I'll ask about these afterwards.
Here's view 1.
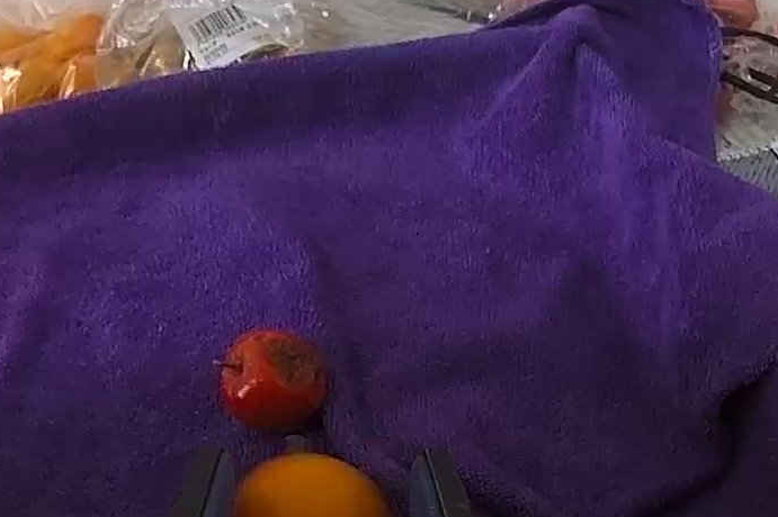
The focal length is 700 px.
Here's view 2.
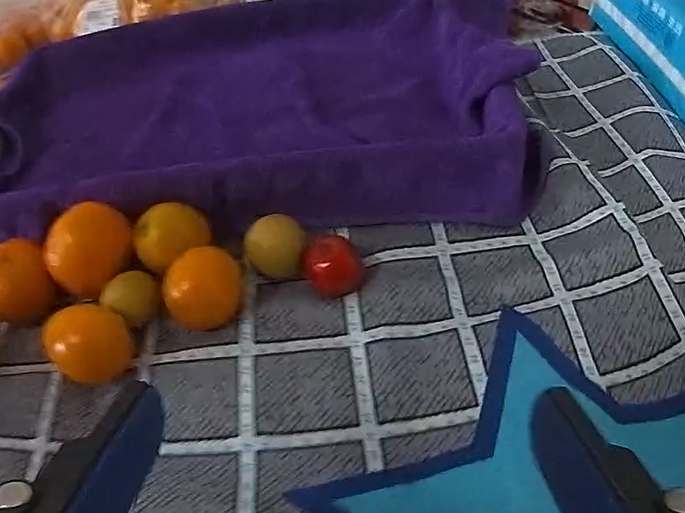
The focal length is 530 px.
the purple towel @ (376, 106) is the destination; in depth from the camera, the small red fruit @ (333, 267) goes farther
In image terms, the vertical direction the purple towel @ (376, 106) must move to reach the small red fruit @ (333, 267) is down.
